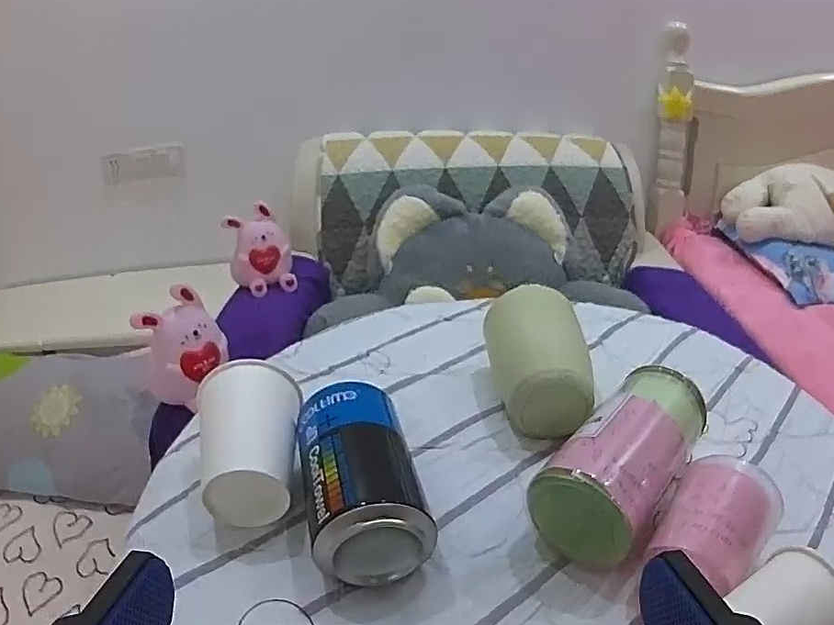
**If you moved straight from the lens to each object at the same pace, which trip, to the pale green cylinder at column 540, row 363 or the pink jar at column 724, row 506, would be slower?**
the pale green cylinder

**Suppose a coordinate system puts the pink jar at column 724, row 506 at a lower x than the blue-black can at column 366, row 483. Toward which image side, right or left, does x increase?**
left

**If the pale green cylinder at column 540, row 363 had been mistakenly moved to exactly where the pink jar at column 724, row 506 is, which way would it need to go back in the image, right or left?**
left

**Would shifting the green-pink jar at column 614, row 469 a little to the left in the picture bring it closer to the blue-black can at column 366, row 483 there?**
yes

